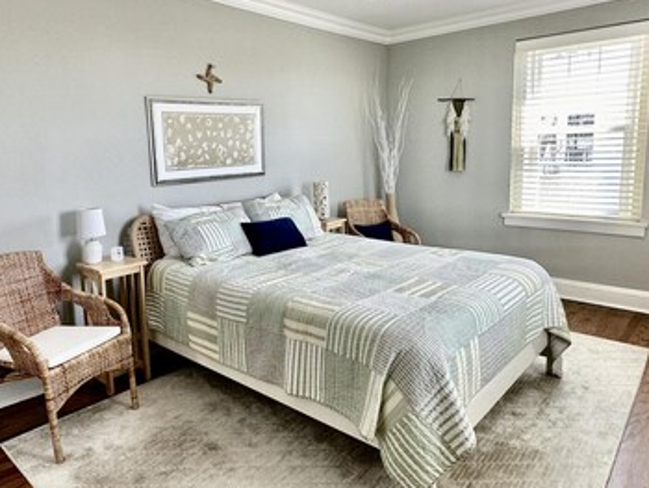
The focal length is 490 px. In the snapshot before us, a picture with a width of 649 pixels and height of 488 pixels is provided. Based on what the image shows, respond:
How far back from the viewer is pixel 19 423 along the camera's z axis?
2.67 m

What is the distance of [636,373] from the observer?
3232 millimetres

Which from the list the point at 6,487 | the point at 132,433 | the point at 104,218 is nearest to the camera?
the point at 6,487

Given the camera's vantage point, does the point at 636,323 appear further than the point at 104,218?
Yes

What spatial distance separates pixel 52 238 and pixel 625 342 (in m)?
4.00

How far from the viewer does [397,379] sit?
2028 mm

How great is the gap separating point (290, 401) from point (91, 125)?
84.1 inches

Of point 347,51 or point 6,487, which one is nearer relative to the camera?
point 6,487

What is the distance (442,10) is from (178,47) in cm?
246

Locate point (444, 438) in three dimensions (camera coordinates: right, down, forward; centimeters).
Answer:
(46, 75, 199)

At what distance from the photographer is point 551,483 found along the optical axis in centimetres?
227

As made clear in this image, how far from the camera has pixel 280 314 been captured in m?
2.46

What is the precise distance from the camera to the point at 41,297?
111 inches

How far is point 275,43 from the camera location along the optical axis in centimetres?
418

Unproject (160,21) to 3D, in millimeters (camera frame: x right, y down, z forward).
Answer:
(-1173, -1589, 3326)

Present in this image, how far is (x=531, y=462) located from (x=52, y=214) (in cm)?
296

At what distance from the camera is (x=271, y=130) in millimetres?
4269

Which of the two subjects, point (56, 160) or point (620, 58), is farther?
point (620, 58)

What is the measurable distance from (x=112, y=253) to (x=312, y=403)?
169 cm

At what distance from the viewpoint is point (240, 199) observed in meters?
4.09

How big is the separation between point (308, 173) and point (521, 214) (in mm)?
2055

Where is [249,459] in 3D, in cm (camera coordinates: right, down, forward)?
(-37, 102, 239)

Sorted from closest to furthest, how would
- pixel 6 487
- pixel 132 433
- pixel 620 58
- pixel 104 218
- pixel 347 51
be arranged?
pixel 6 487, pixel 132 433, pixel 104 218, pixel 620 58, pixel 347 51
